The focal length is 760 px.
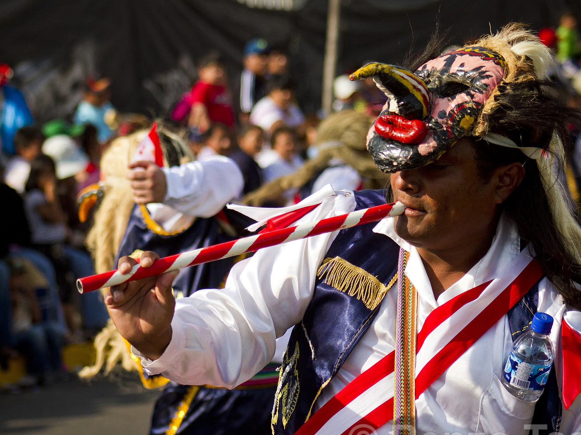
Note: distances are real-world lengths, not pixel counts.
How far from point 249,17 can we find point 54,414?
7776 millimetres

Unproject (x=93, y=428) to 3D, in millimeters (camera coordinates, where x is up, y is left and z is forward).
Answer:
(-1451, 1350, 5213)

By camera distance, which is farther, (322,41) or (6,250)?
(322,41)

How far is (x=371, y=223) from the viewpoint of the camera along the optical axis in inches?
87.8

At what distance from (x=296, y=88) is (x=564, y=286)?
1088 cm

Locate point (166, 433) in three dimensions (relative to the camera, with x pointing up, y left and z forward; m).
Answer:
(-0.91, 0.52, 3.21)

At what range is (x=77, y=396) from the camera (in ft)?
19.5

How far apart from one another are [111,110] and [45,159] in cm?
230

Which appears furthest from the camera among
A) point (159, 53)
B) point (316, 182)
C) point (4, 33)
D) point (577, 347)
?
point (159, 53)

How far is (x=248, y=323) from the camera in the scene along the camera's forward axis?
6.74 ft

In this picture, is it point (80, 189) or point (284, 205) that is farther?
point (80, 189)

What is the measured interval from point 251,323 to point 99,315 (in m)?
5.47

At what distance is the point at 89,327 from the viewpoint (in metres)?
7.15

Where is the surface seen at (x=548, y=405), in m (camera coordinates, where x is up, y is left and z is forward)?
(-0.49, -0.67, 1.98)

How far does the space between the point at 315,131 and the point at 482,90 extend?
6.07 m

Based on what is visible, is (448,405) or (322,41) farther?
(322,41)

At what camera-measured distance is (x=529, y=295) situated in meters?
2.09

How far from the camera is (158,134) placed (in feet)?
11.6

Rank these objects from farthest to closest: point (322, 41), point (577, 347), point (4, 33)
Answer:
point (322, 41) > point (4, 33) > point (577, 347)

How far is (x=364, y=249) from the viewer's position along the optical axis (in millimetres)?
2178

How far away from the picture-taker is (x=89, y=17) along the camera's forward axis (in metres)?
9.16

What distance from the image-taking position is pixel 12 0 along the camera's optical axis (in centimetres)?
829

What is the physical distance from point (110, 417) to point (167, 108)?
5.42 m
